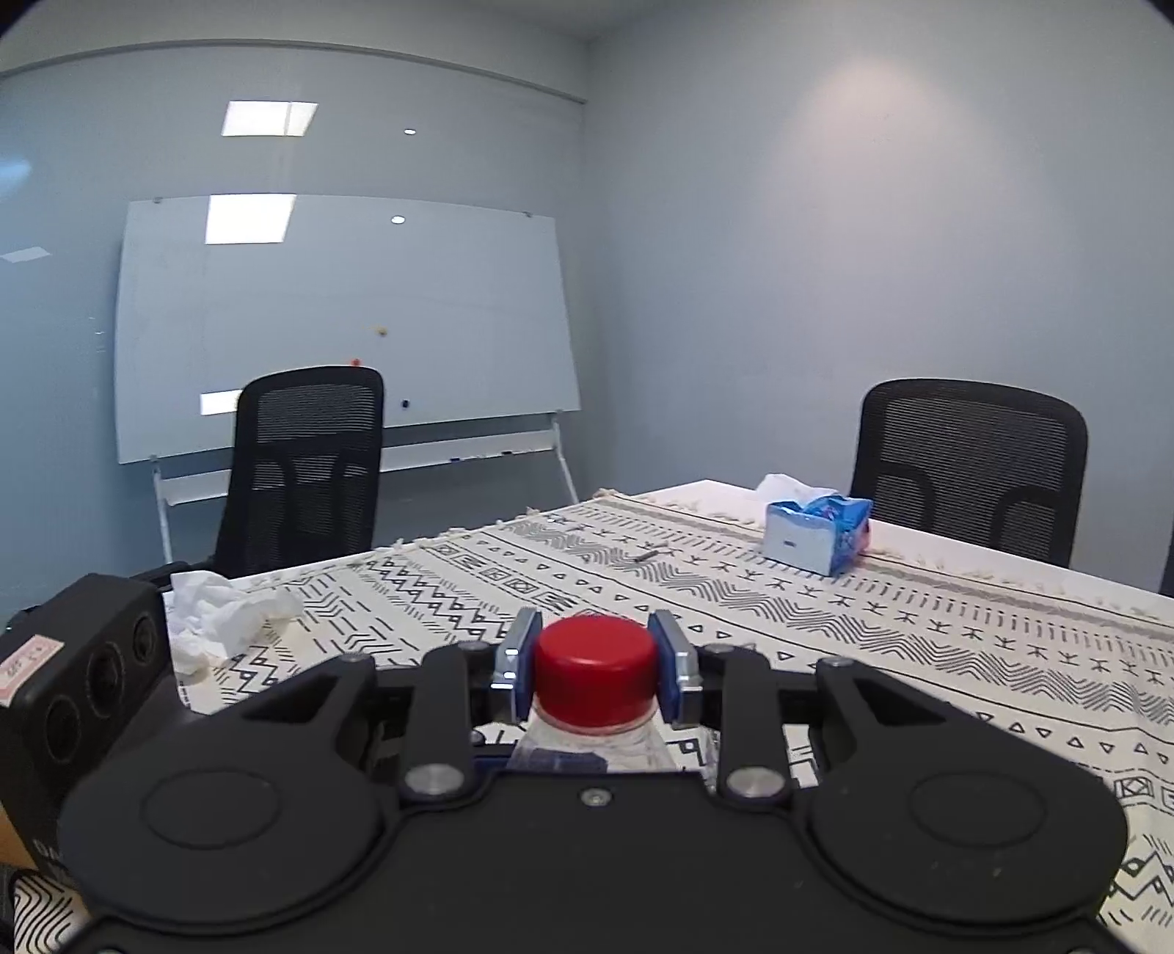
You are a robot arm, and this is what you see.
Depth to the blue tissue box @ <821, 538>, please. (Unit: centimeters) 61.8
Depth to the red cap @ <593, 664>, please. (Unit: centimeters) 10.5
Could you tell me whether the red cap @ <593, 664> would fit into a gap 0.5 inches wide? no
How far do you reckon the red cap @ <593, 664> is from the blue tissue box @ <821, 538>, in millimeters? 582
